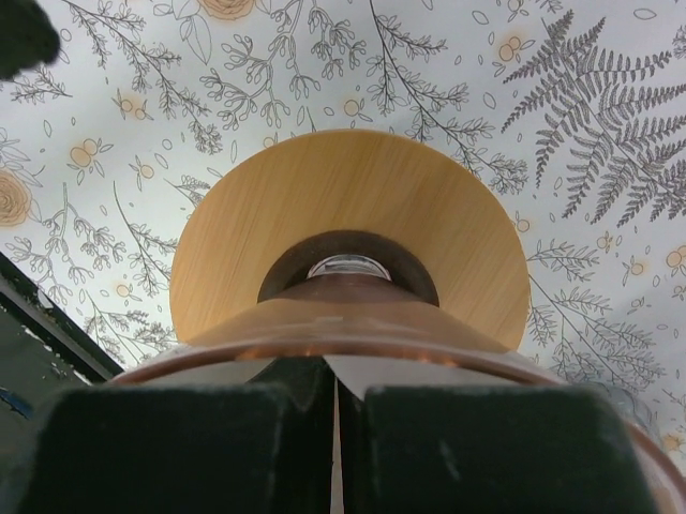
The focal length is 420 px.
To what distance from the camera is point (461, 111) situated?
0.825ft

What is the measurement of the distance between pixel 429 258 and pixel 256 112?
16.6 cm

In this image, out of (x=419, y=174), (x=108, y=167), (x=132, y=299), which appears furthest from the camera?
(x=132, y=299)

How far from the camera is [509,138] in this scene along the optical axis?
256mm

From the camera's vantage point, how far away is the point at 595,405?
0.109ft

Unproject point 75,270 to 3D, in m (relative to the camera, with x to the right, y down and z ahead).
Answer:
(-0.186, 0.008, 0.292)

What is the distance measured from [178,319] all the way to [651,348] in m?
0.333

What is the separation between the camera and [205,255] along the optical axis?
13.4cm

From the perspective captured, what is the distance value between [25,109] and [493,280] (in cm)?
28.7

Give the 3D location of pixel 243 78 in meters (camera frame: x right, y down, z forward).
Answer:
(-0.057, -0.106, 0.247)

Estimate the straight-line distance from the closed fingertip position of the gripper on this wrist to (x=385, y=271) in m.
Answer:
0.024

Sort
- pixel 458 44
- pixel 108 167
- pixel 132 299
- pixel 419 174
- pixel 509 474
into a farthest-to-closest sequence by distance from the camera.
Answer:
pixel 132 299
pixel 108 167
pixel 458 44
pixel 419 174
pixel 509 474

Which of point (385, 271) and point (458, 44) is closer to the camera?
point (385, 271)

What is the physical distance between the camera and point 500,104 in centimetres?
25.0

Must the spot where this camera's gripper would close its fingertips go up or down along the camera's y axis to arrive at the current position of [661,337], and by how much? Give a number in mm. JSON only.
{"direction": "down", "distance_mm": 41}

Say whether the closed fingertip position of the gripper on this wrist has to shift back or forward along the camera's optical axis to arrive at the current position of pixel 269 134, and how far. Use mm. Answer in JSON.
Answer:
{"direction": "forward", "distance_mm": 108}

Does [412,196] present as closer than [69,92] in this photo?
Yes

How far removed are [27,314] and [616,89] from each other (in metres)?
0.425

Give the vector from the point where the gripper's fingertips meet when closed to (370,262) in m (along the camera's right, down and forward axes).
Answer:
(0.012, -0.016, -0.012)

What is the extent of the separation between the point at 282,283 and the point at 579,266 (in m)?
0.235

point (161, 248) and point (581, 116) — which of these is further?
point (161, 248)

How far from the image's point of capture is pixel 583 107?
249mm

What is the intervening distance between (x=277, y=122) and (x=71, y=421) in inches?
9.57

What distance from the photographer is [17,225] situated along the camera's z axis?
0.281 meters

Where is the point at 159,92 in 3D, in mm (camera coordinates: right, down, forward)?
(-109, -100, 250)

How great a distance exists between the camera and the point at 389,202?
0.425 ft

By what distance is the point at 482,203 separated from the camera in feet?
0.425
